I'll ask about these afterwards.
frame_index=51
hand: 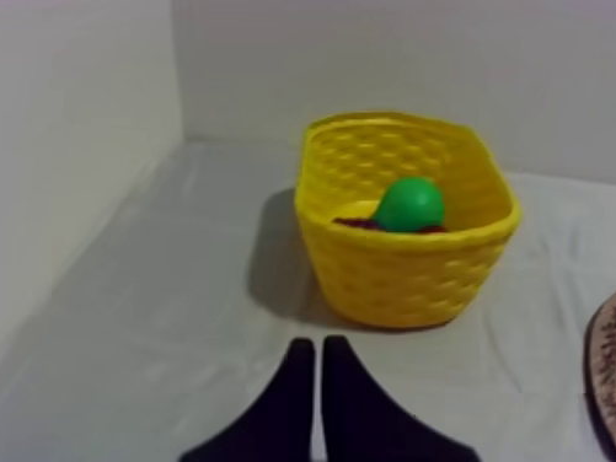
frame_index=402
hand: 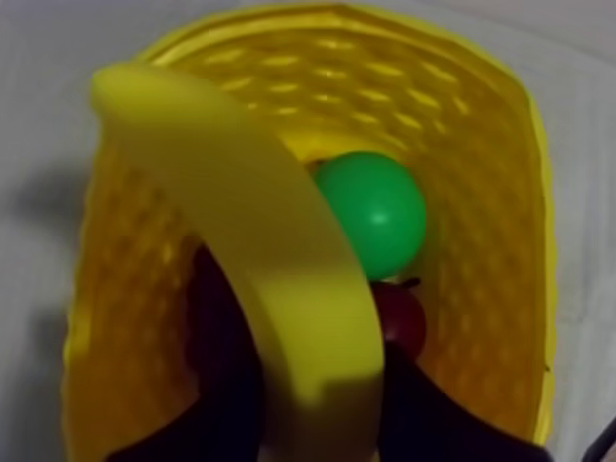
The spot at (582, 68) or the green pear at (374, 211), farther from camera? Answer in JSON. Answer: {"answer": "spot at (582, 68)"}
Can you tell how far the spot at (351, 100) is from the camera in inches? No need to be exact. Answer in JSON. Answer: {"answer_in": 12}
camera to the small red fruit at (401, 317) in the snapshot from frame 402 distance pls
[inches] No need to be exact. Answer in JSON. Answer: {"answer_in": 10}
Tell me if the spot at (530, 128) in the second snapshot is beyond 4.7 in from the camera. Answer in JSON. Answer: {"answer": true}
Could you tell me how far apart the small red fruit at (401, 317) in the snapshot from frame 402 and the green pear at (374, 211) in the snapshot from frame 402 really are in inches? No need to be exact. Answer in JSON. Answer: {"answer_in": 2}
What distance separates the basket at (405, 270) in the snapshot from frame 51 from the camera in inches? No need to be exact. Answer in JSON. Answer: {"answer_in": 14}
